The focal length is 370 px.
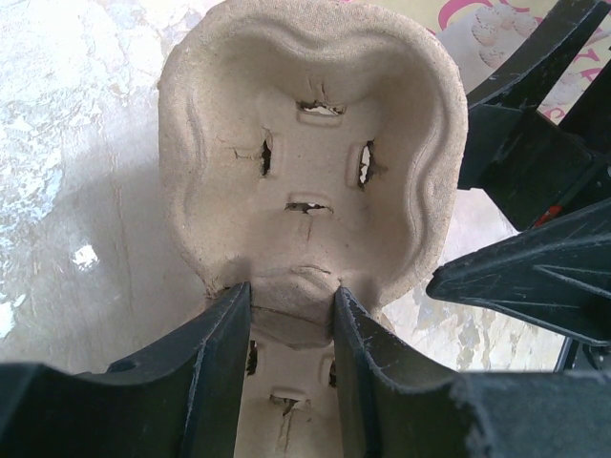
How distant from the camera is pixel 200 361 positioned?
77 mm

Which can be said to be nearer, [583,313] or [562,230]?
[562,230]

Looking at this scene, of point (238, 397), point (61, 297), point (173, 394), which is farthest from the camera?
point (61, 297)

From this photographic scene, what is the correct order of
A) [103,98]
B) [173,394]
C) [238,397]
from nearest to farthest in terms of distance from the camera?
[173,394] < [238,397] < [103,98]

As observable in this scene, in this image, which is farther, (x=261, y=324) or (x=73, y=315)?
(x=73, y=315)

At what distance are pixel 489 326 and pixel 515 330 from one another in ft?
0.221

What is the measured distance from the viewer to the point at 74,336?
201 millimetres

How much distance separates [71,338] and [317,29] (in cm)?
19.9

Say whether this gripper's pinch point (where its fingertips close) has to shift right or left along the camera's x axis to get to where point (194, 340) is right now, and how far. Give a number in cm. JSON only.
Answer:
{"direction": "left", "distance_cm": 2.0}

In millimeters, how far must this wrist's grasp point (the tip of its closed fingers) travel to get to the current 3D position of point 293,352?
29

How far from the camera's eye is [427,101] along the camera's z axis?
0.400 feet

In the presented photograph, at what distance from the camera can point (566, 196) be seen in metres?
0.177

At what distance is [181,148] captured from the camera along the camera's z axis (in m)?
0.124

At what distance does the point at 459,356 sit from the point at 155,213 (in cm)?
35.1

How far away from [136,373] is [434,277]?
0.104 meters

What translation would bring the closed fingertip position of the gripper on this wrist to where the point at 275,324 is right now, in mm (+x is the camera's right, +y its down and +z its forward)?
(-6, 12, -2)

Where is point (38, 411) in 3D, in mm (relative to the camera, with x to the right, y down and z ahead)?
(-26, 17, 35)

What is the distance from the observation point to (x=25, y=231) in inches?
7.60

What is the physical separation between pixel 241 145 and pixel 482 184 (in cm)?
14.6

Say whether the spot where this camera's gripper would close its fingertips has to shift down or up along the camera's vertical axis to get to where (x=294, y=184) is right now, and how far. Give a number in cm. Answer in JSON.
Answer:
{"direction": "up", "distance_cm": 4.3}

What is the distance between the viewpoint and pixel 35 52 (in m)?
0.204

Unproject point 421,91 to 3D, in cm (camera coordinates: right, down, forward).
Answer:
(3.6, -4.7, 12.2)

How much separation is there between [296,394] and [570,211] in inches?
6.22

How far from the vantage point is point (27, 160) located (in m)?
0.197

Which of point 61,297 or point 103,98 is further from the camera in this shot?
point 103,98

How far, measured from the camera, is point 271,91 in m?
0.138

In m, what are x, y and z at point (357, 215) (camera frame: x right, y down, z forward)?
(0.018, -0.007, 0.148)
